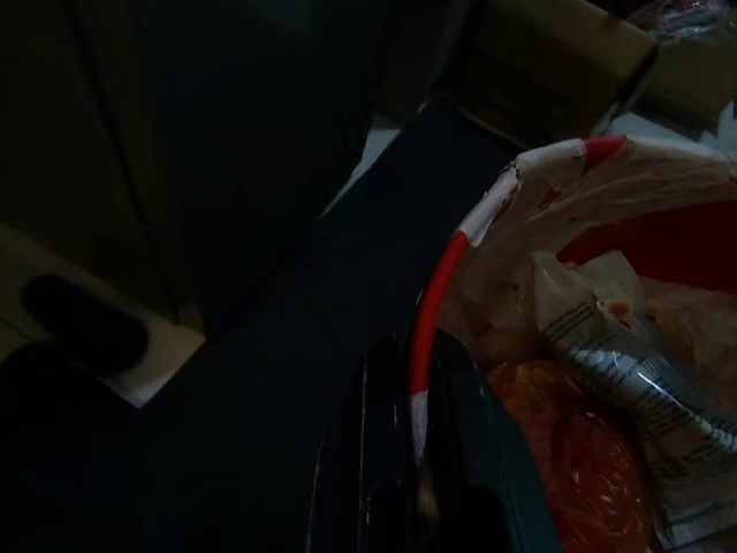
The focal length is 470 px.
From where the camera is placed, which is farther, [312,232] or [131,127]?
[312,232]

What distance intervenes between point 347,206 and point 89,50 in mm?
622

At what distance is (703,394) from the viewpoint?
0.139 metres

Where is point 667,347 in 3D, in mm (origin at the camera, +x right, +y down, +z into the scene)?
(94, 24, 146)

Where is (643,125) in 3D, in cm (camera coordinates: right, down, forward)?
(79.5, -42.8, 134.2)

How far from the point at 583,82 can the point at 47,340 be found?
1131 mm

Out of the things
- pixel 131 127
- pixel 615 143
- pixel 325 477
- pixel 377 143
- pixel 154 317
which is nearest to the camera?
pixel 325 477

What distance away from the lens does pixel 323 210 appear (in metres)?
0.918

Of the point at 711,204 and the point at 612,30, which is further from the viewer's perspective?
the point at 612,30

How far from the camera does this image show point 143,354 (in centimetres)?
73.2

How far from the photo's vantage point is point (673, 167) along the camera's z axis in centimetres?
11.9

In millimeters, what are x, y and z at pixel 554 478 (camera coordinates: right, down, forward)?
(51, 56, 126)

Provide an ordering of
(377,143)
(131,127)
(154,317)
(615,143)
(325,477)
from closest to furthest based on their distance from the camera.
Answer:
(325,477) → (615,143) → (131,127) → (154,317) → (377,143)

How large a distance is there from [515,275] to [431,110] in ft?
3.703

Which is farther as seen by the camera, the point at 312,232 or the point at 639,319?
the point at 312,232

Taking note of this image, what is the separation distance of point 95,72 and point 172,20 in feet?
0.272

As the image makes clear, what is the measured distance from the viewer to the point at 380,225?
3.114 feet

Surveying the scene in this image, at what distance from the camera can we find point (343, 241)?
911mm

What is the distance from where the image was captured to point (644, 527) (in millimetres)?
131

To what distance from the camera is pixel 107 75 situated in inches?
14.70

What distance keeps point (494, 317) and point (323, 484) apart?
86mm

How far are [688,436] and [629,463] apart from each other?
1.8 centimetres

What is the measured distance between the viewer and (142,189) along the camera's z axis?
47.8 cm
